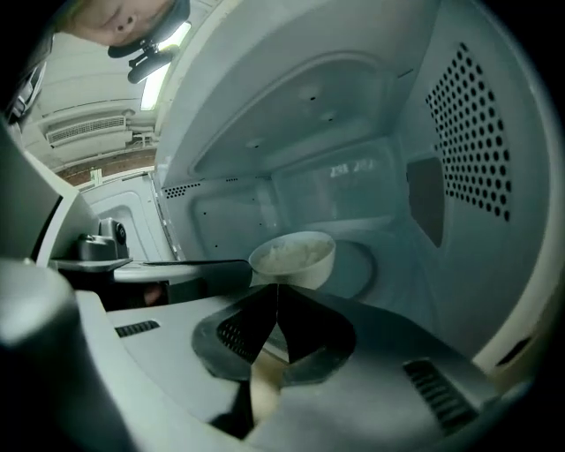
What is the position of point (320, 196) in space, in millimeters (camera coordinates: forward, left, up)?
(304, -97, 57)

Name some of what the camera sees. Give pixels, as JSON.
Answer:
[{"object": "glass turntable", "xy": [366, 266]}]

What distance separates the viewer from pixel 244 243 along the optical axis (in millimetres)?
278

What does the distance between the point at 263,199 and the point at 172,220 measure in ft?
0.713

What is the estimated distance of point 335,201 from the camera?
0.947 ft

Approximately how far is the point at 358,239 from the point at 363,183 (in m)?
0.115

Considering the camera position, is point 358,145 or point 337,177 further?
point 337,177

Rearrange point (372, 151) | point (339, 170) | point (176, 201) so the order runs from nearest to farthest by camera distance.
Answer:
1. point (176, 201)
2. point (372, 151)
3. point (339, 170)

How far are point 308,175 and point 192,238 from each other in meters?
0.272

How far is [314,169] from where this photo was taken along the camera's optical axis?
28.8 cm

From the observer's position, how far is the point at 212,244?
215 mm

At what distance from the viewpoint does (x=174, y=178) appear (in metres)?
0.152

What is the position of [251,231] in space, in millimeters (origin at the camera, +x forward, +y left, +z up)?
(301, 66, -26)

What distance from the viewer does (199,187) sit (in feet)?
0.665

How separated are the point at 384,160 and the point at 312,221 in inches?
8.32

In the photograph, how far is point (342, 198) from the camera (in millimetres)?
276

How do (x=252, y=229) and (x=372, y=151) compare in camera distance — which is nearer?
(x=372, y=151)

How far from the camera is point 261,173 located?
31.0 cm
